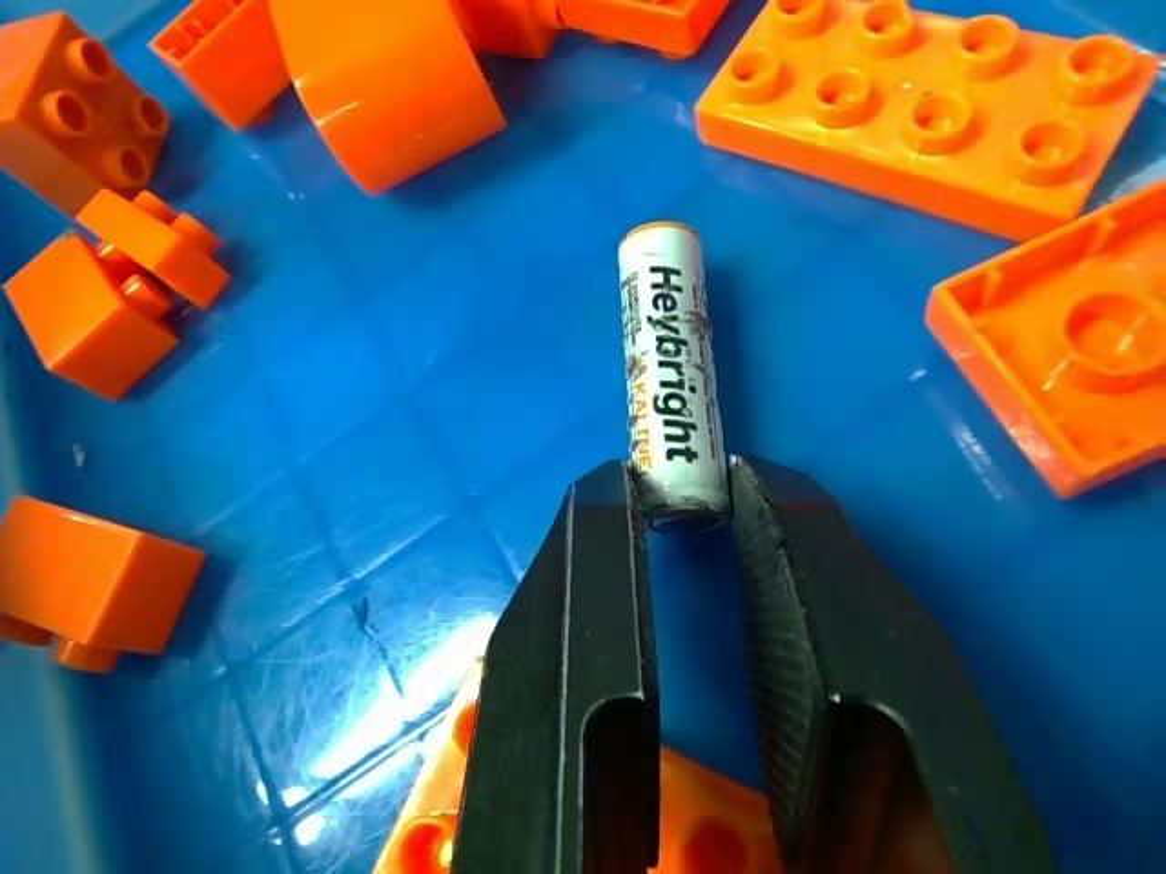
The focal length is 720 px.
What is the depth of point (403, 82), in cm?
12.9
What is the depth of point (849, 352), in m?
0.11
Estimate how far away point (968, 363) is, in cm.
10.1
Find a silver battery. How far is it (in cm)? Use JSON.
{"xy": [671, 372], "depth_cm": 10.3}
